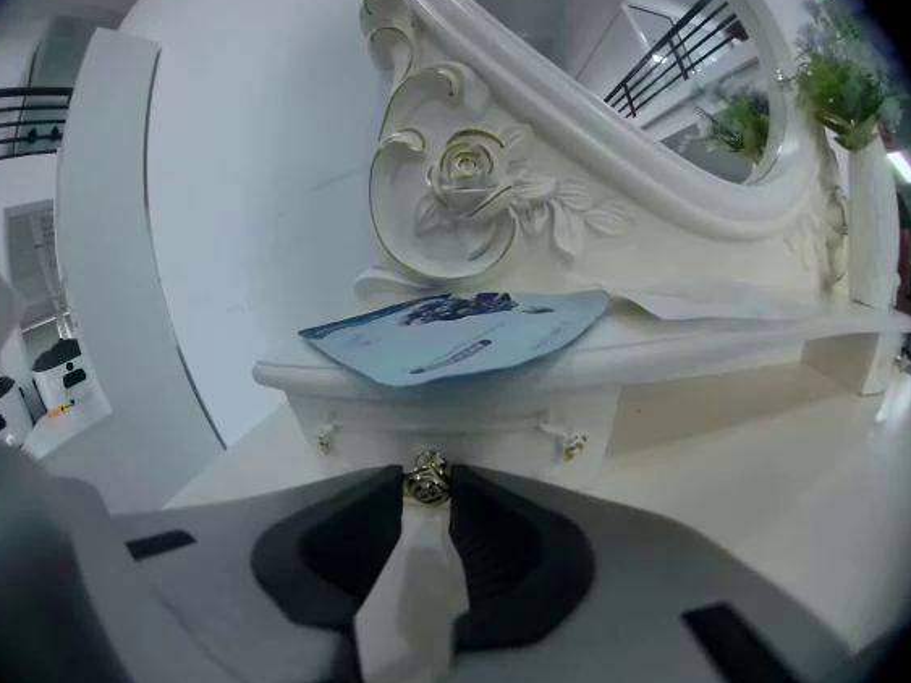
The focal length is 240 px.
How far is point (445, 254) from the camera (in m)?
0.19
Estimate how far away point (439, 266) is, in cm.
19.2
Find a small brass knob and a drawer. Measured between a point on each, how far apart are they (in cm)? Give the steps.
Small brass knob: pixel (424, 478), depth ≈ 8.2 cm
Drawer: pixel (453, 432), depth ≈ 8.9 cm
Difference across the image ≈ 1.9 cm
Depth difference = 8.9 - 8.2 = 0.7 cm
Straight-line distance = √(difference across the image² + depth difference²) = √(1.9² + 0.7²) = 2.0 cm
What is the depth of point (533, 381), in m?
0.07
